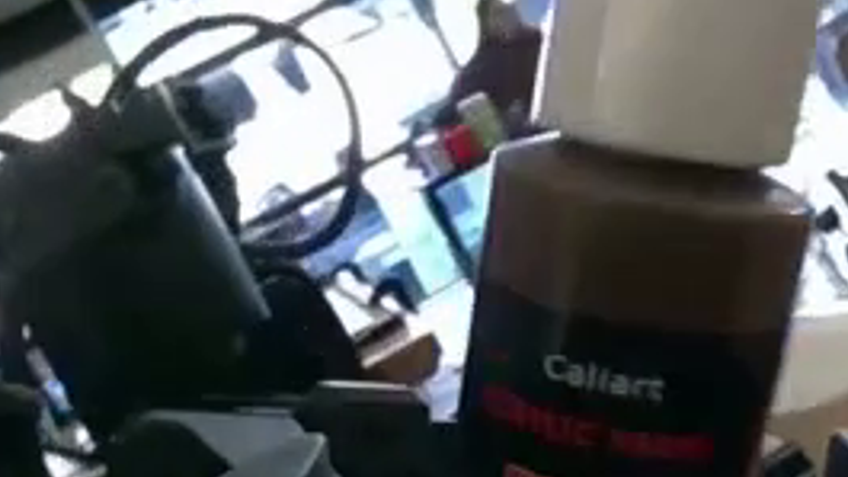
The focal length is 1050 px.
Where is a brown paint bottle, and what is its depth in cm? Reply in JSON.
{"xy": [648, 238], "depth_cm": 9.4}
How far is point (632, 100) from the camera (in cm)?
9.6
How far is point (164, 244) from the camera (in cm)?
25.4
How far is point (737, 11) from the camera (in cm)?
9.3
